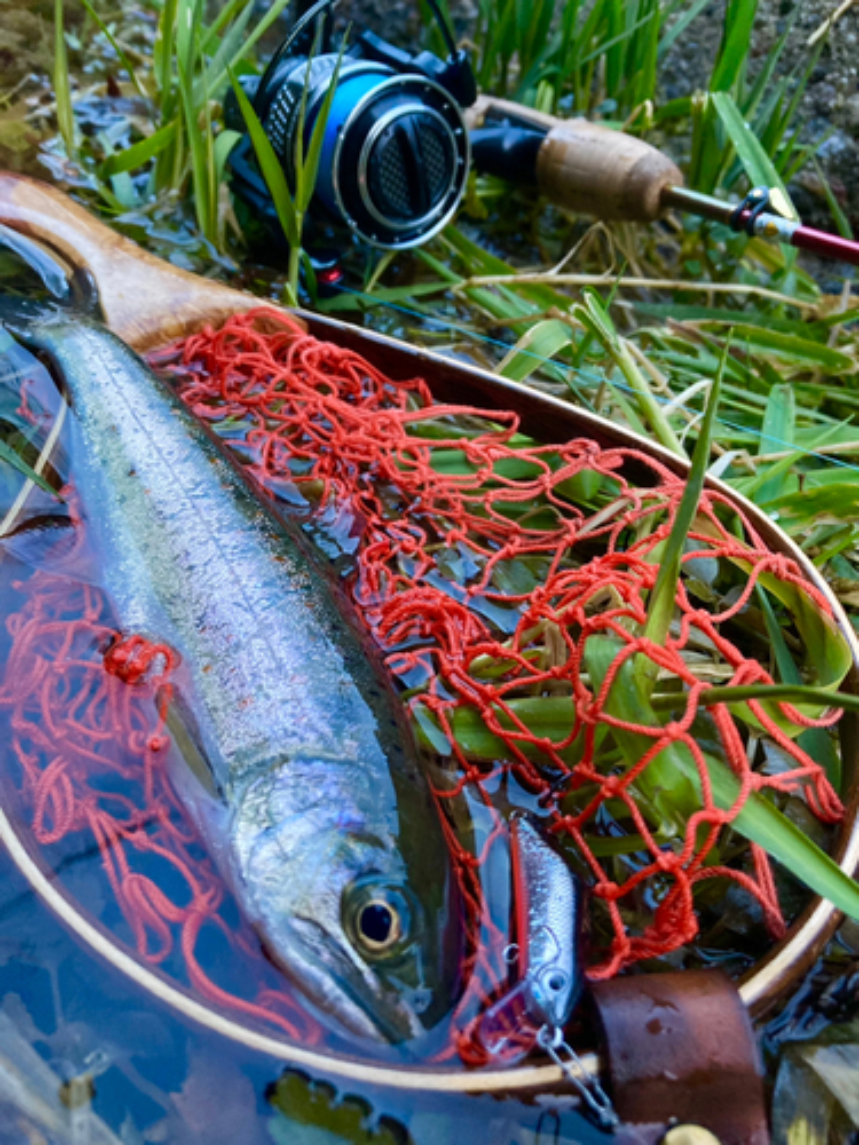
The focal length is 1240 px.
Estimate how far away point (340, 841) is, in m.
0.256
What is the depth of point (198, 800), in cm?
27.7
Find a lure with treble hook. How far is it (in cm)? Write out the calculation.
Pixel: (544, 965)
Edges: (530, 816), (603, 1125)
Apparent span = √((603 - 530)² + (1125 - 816)²) = 318 px
Physical span ≈ 6.5 cm
Distance from the camera = focal length × physical span / apparent span = 1240 × 6.5 / 318 = 25.3 cm
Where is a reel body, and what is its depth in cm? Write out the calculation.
Pixel: (365, 138)
Edges: (225, 106), (468, 163)
Apparent span = √((468 - 225)² + (163 - 106)²) = 250 px
Physical span ≈ 9.4 cm
Distance from the camera = focal length × physical span / apparent span = 1240 × 9.4 / 250 = 46.6 cm
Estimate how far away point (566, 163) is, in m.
0.544
